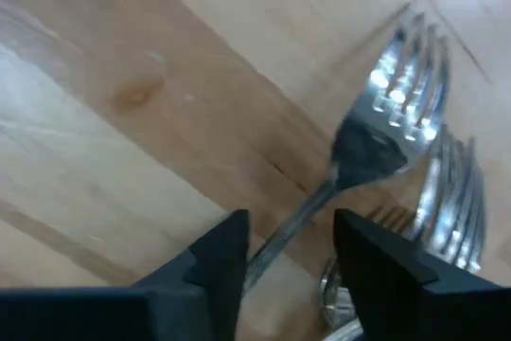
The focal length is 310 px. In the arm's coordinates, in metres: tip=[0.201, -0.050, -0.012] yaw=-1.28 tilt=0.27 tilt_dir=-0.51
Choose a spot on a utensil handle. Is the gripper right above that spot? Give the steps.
Utensil handle: pixel (272, 247)
Where the gripper would land: (291, 220)
Error right in the picture ≈ -0.008 m
Error up in the picture ≈ -0.010 m
Picture right, in the arm's axes = (cos(yaw), sin(yaw)) = (cos(-1.28), sin(-1.28)) = (0.287, -0.958)
Picture up, in the arm's axes = (-sin(yaw), cos(yaw)) = (0.958, 0.287)
Move = error right × picture right + error up × picture up = -0.008 × (0.287, -0.958) + (-0.010) × (0.958, 0.287) = (-0.012, 0.005) m
Goal = tip + move = (0.201, -0.050) + (-0.012, 0.005) = (0.189, -0.045) m
Distance to move = √((-0.012)² + 0.005²) = 0.013 m
Lined up (within 0.02 m)? 0.013 < 0.02, so yes
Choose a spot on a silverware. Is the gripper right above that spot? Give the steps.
Silverware: pixel (392, 122)
Where the gripper would land: (291, 220)
Error right in the picture ≈ 0.028 m
Error up in the picture ≈ 0.035 m
Picture right, in the arm's axes = (cos(yaw), sin(yaw)) = (cos(-1.28), sin(-1.28)) = (0.287, -0.958)
Picture up, in the arm's axes = (-sin(yaw), cos(yaw)) = (0.958, 0.287)
Move = error right × picture right + error up × picture up = 0.028 × (0.287, -0.958) + 0.035 × (0.958, 0.287) = (0.042, -0.017) m
Goal = tip + move = (0.201, -0.050) + (0.042, -0.017) = (0.243, -0.067) m
Distance to move = √(0.042² + (-0.017)²) = 0.045 m
Lined up (within 0.02 m)? 0.045 ≥ 0.02, so no
